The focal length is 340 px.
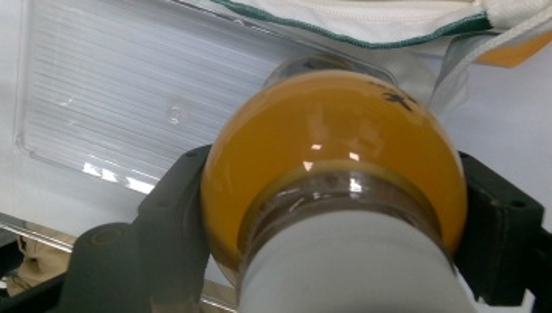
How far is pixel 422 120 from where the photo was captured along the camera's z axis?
7.8cm

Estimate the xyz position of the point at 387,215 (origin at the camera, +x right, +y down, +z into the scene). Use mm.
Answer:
(21, 11, 62)

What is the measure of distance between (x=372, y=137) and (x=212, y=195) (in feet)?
0.132

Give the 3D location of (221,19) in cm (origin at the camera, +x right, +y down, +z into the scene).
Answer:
(-3.6, -9.1, 22.4)

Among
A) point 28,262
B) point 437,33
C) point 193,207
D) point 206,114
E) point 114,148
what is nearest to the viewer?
point 193,207

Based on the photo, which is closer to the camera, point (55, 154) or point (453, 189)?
point (453, 189)

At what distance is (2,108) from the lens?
273 millimetres

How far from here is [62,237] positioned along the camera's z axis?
0.305 metres

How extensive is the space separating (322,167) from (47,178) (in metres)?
0.294

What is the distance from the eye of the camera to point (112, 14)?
0.769 ft

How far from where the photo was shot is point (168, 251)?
0.076 metres

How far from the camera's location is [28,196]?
0.297m

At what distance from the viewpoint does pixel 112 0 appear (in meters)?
0.231

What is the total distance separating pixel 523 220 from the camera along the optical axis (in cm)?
7.3

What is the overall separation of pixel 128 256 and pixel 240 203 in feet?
0.082

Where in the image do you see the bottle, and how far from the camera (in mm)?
(328,153), 73 mm

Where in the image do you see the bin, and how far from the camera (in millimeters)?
(104, 77), 250 millimeters

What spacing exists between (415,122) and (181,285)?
0.216ft

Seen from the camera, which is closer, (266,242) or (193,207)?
(266,242)
